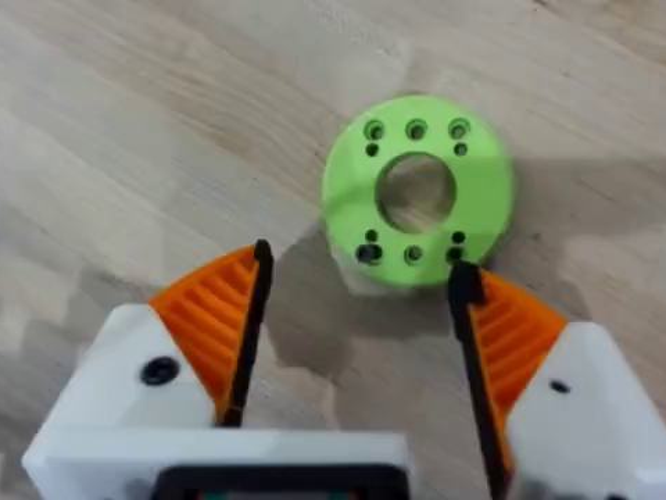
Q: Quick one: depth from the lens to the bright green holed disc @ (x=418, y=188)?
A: 24.8 centimetres
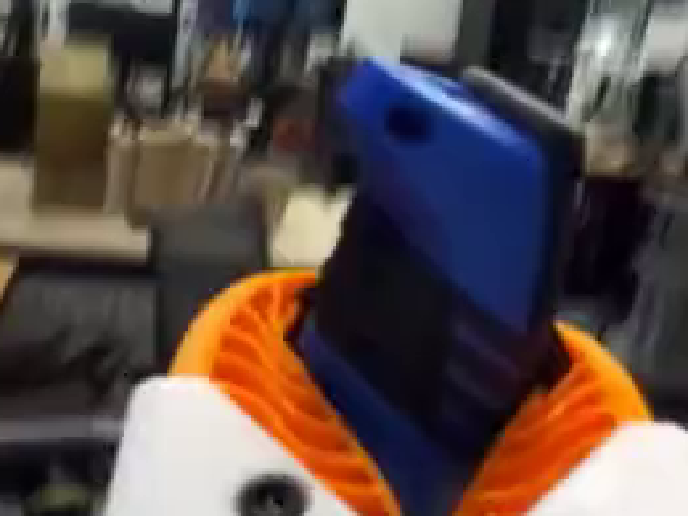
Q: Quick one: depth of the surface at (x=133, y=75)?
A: 604.0 centimetres
